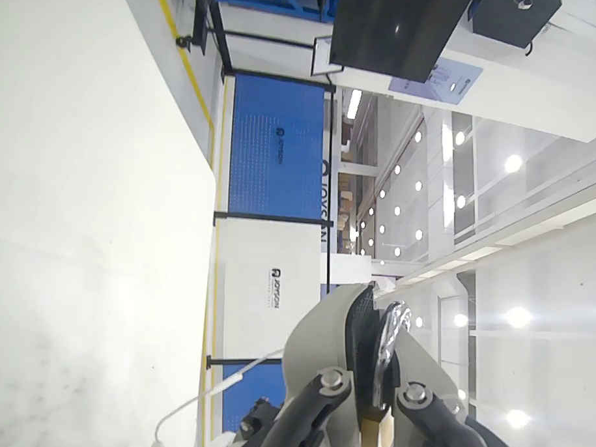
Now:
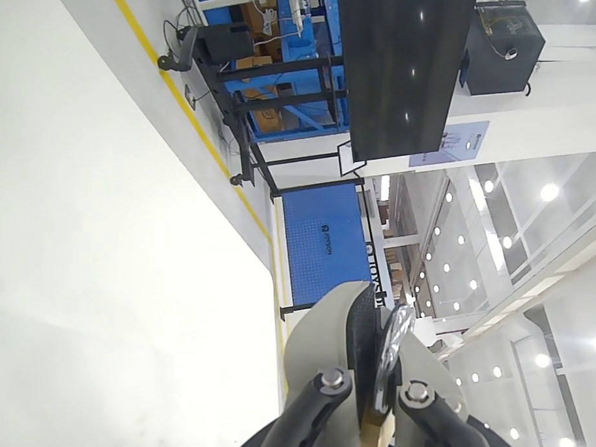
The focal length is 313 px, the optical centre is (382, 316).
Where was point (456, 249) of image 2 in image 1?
[411, 194]
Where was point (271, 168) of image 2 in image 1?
[229, 39]
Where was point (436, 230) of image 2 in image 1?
[396, 169]
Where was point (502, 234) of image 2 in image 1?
[458, 192]
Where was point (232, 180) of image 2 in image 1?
[178, 40]
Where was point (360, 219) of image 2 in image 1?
[322, 132]
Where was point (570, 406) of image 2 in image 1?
[472, 365]
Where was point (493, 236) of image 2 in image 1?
[449, 192]
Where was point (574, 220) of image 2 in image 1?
[526, 198]
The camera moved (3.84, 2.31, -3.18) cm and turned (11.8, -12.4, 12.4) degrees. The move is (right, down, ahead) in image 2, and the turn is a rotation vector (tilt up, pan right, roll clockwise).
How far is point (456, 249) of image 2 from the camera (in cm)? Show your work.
Same point in image 1: (411, 194)
Lens distortion: small
Without the rotation = (411, 194) rotated by (-11.8, 12.4, -12.4) degrees = (458, 250)
Disparity in x = 458 - 456 = 2 px, too small to triangulate
Depth by eye ≈ 974.5 cm
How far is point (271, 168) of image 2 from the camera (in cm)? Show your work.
Same point in image 1: (229, 39)
Lens distortion: too large to triangulate
Depth by eye ≈ 337.0 cm
